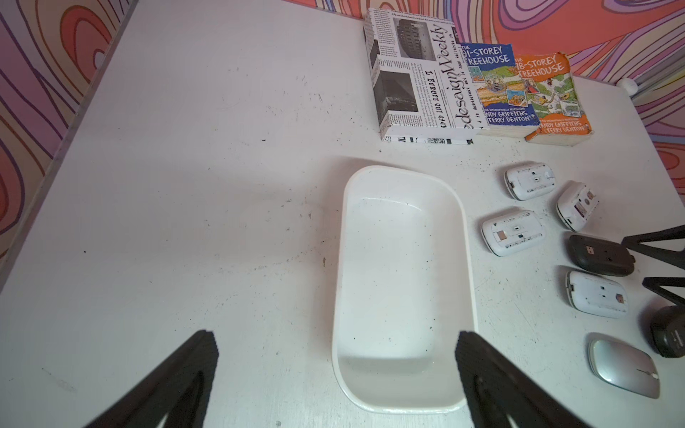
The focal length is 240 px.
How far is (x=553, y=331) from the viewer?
354mm

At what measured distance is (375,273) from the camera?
323mm

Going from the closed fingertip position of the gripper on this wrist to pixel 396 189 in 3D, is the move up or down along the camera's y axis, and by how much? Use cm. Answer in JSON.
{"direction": "up", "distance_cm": 7.8}

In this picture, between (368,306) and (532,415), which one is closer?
(532,415)

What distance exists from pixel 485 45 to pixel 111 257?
2.335 ft

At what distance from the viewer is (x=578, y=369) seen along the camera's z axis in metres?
0.342

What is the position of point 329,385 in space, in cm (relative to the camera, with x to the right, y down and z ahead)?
(-1.6, 18.7, 27.3)

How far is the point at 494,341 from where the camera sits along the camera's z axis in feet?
1.081

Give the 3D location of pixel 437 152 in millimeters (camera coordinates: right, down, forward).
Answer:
(163, -94, 419)

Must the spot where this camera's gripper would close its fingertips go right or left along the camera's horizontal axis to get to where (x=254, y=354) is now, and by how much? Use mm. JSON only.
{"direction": "left", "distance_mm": 100}

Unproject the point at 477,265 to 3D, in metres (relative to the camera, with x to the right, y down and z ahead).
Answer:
(0.203, 0.078, 0.363)

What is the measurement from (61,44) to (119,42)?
0.063 m

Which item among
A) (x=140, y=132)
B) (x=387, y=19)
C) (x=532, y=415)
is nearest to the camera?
(x=532, y=415)

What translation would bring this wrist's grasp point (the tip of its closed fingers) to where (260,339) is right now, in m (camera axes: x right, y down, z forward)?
(-0.095, 0.088, 0.179)

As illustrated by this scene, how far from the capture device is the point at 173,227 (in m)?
0.293

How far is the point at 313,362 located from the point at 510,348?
27.1cm

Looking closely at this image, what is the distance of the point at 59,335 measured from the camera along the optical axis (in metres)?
0.240

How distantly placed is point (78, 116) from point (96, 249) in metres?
0.188

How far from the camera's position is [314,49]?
1.446 feet

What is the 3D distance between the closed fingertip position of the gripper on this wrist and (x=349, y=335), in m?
0.219

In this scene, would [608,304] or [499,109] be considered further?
[499,109]

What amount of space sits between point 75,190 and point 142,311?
163 mm

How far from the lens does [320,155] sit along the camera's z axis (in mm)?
369

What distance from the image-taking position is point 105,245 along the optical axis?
273mm

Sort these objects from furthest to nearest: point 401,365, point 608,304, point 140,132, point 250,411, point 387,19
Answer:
point 387,19
point 608,304
point 140,132
point 401,365
point 250,411

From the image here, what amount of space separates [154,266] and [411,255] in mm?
322

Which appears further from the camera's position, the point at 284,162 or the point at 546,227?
the point at 546,227
